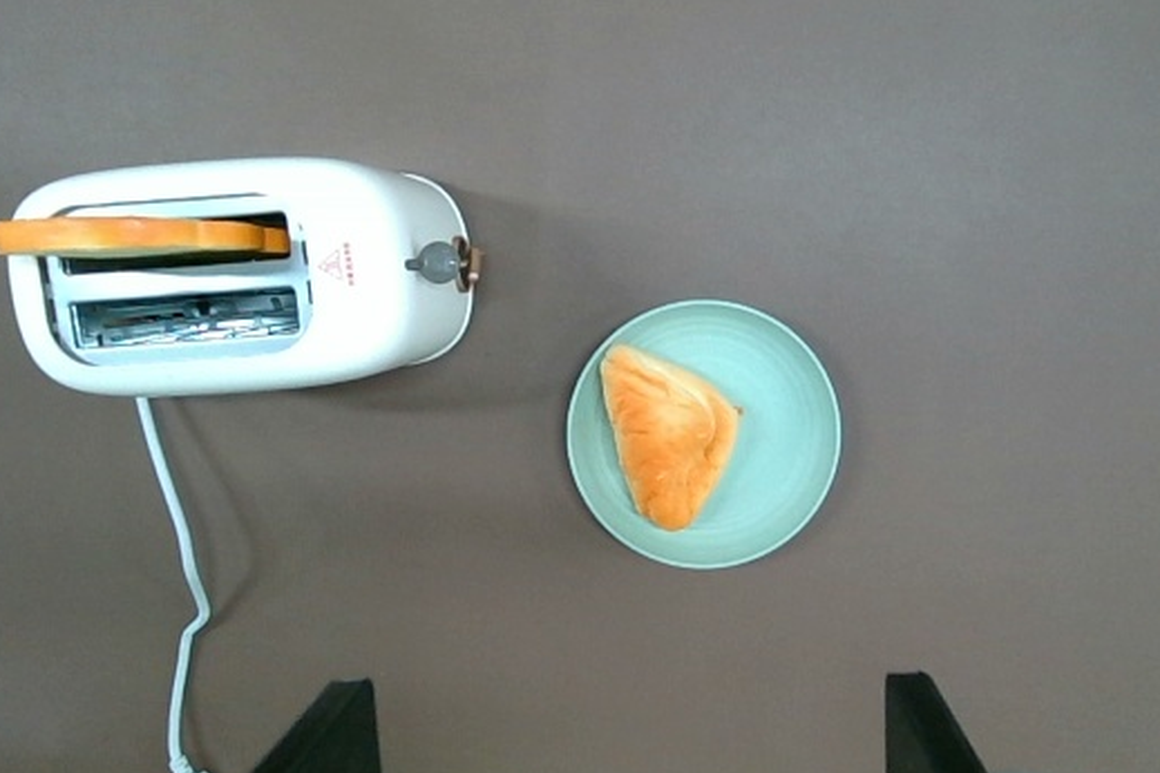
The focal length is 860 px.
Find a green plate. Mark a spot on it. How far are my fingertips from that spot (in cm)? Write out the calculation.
Where the fingertips would meet: at (639, 668), depth ≈ 15.5 cm
Green plate: at (796, 418), depth ≈ 64.1 cm
Forward = object depth - fingertip depth = 64.1 - 15.5 = 48.6 cm
Right of the fingertips ≈ 8.6 cm
Down from the fingertips ≈ -1.9 cm
Total distance = sqrt(forward^2 + right^2 + down^2) = sqrt(48.6^2 + 8.6^2 + (-1.9)^2) = 49.4 cm
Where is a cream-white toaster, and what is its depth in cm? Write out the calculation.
Position in the image: (369, 313)
Edges: (229, 162), (246, 391)
Size in the image = sqrt((246 - 229)^2 + (391 - 162)^2) = 230 px
True size ≈ 12.8 cm
Depth = focal length * true size / size in the image = 860 * 12.8 / 230 = 47.9 cm
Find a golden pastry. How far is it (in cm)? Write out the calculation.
Position in the image: (664, 436)
Edges: (608, 415), (722, 472)
Size in the image = sqrt((722 - 608)^2 + (472 - 415)^2) = 127 px
True size ≈ 9.4 cm
Depth = focal length * true size / size in the image = 860 * 9.4 / 127 = 63.7 cm
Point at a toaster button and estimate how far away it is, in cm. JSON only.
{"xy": [439, 264], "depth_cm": 49.7}
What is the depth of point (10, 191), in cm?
62.9
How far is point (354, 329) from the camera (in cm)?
48.3
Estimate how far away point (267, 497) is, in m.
0.657
